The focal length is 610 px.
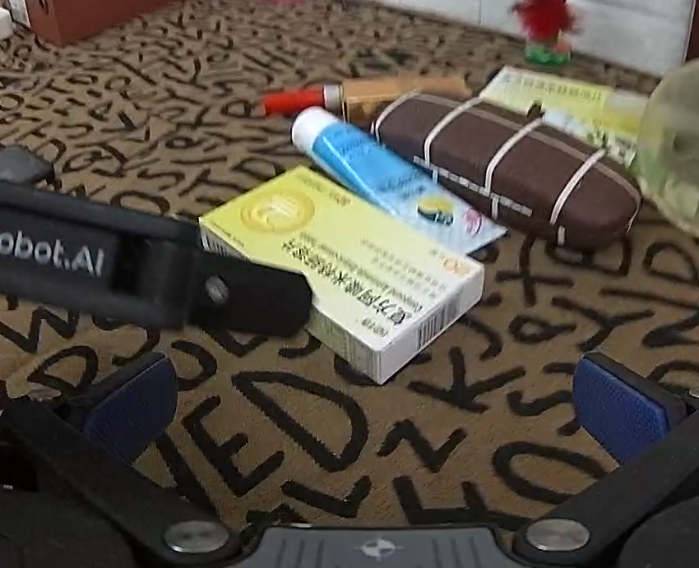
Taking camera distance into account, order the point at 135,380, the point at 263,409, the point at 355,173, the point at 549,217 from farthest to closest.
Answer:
the point at 355,173 → the point at 549,217 → the point at 263,409 → the point at 135,380

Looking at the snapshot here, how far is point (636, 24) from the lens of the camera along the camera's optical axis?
0.476 meters

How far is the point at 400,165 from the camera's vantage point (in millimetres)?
327

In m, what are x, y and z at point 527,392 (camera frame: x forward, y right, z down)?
(0.227, 0.068, 0.043)

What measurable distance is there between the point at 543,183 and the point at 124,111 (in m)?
0.317

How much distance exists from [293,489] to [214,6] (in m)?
0.590

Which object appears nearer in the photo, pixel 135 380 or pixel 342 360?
pixel 135 380

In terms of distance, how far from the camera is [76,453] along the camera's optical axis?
0.074m

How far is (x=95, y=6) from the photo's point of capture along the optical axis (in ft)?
1.926

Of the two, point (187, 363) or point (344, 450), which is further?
point (187, 363)

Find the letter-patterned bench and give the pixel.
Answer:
[48, 105]

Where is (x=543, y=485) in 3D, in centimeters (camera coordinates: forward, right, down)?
(19.5, 6.5, 7.0)

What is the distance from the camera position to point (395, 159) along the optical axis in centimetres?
32.9

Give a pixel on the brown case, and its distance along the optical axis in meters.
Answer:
(505, 167), 0.291 meters

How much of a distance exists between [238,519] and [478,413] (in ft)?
0.309

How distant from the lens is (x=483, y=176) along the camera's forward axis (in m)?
0.297

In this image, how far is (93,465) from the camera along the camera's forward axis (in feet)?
0.236

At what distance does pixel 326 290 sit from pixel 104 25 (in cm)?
53.1

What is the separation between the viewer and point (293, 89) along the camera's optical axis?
0.440 metres
